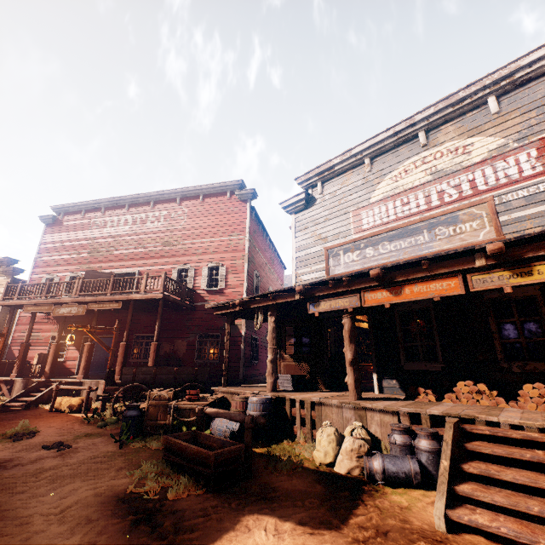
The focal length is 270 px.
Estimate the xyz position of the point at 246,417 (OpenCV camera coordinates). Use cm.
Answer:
(-45, 251, 471)

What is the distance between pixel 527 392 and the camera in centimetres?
508

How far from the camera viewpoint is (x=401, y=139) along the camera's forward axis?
28.0 feet

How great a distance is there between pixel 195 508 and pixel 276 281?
67.4ft

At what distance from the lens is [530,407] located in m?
4.99

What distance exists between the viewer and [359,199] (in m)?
9.19

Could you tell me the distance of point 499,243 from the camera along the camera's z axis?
439 centimetres

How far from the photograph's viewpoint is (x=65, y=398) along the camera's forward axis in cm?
1024

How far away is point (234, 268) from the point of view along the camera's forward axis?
1590cm

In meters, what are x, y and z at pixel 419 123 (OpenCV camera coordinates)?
(4.41, -4.48, 8.17)

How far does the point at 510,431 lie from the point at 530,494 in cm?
77

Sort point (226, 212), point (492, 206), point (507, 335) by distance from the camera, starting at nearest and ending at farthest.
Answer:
point (492, 206) → point (507, 335) → point (226, 212)

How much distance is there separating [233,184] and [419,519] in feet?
56.2

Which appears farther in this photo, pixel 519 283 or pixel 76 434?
pixel 76 434

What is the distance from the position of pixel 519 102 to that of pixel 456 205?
2.79 metres

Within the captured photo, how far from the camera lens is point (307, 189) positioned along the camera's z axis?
1098 centimetres

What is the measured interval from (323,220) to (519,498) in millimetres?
8322

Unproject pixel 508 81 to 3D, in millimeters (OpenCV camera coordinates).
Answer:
(5918, -4788, 6824)

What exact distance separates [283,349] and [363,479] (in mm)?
4664

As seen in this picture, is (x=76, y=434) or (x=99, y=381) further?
(x=99, y=381)

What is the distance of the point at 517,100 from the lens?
266 inches

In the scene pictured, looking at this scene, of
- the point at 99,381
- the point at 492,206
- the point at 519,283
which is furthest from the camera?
the point at 99,381

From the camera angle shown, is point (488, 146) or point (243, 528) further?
point (488, 146)
